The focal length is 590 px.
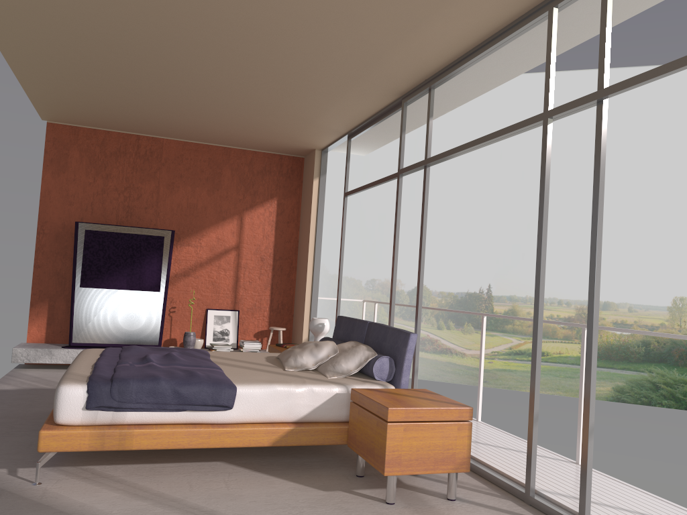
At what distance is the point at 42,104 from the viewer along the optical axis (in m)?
6.99

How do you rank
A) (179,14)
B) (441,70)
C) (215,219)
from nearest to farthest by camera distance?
(179,14)
(441,70)
(215,219)

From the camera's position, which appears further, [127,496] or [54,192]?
[54,192]

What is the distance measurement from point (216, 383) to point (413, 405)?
1.26 meters

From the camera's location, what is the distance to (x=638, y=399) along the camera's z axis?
21819mm

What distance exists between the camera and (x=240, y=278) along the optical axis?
8540 millimetres

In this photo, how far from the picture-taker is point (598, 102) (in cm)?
335

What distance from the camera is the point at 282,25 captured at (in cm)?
445

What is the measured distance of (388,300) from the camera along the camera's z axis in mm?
25346

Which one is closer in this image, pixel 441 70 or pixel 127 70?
pixel 441 70

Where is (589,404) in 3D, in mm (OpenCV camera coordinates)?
(1338, 801, 3238)

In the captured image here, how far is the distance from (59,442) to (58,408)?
0.20 meters

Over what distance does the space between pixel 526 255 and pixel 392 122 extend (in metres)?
18.1

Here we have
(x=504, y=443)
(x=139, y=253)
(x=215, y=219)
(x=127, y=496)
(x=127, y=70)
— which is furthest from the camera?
(x=215, y=219)

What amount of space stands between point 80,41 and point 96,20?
540mm

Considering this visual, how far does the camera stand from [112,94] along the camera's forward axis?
6.44 metres

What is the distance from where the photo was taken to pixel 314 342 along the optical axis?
4.92 m

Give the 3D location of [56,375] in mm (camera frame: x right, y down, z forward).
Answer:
(-3334, 1377, 6917)

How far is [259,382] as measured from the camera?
398 cm

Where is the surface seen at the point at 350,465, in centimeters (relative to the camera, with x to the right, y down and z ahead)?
(5, 146, 416)

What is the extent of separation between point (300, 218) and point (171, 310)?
2.26m

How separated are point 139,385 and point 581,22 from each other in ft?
12.4
